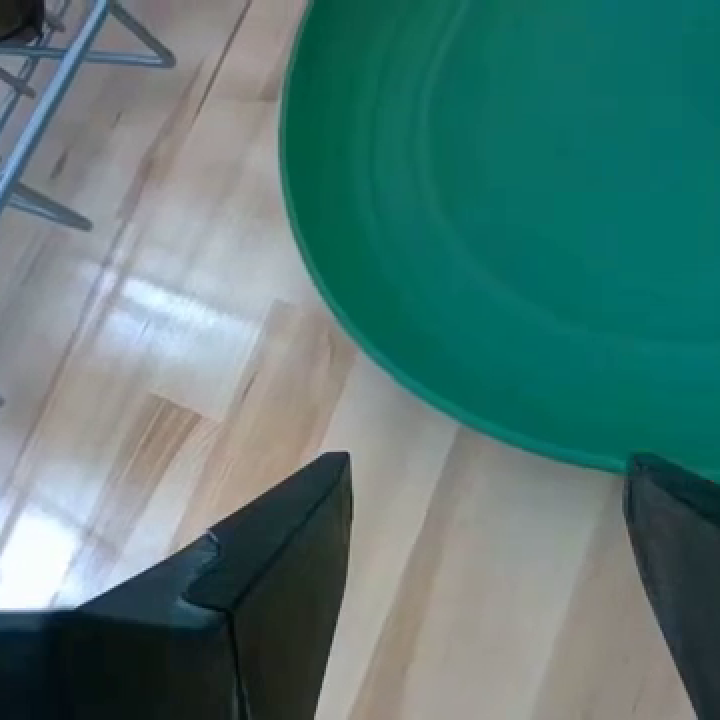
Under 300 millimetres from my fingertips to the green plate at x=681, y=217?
yes
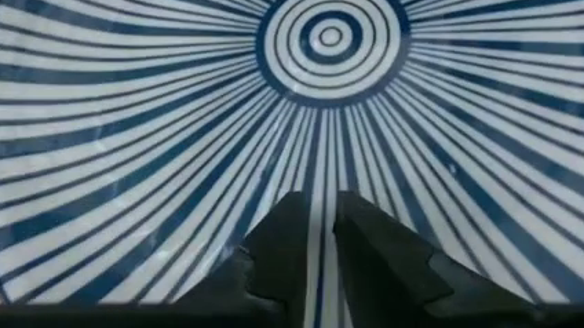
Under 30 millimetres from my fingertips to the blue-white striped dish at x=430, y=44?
no
